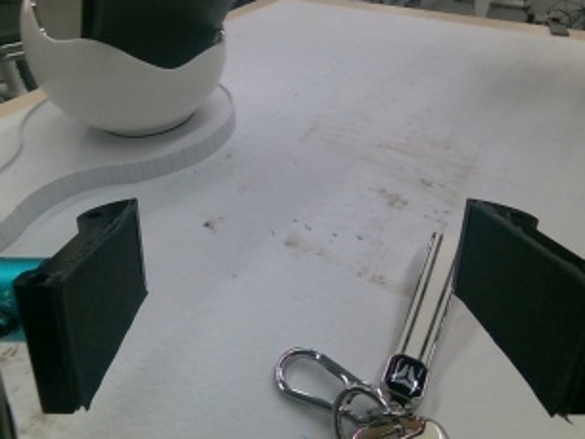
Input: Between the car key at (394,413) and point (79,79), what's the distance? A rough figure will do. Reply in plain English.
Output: 0.24 meters or so.
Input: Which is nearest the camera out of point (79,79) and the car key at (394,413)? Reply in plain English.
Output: The car key at (394,413), it seems.
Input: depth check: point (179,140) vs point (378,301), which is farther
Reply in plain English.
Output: Probably point (179,140).
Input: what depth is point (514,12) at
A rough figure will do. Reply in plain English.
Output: It's 2.66 meters away.
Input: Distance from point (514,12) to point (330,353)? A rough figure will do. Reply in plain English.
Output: About 3.13 meters.
